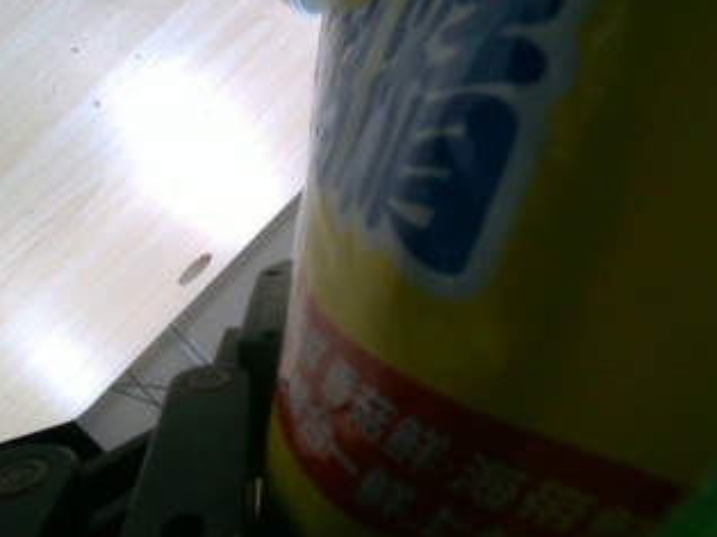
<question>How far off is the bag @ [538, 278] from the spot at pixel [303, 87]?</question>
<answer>44.5cm</answer>
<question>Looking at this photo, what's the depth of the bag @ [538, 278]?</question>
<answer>5.3cm</answer>
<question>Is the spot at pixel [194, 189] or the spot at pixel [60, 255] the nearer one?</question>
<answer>The spot at pixel [60, 255]</answer>
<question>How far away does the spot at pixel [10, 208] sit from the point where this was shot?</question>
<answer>27.2cm</answer>
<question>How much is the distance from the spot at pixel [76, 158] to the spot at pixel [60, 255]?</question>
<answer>10.9cm</answer>
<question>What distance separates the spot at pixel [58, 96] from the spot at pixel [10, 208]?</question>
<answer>8.1cm</answer>
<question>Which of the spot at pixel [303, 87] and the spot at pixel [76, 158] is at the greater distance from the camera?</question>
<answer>The spot at pixel [303, 87]</answer>
